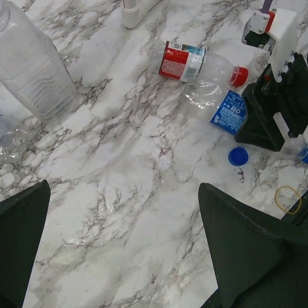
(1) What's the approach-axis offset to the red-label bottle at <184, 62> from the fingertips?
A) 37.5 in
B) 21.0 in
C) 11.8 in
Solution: C
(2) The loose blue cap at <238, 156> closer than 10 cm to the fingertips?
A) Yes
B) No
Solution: B
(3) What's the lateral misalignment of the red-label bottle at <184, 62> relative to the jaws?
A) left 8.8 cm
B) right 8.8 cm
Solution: B
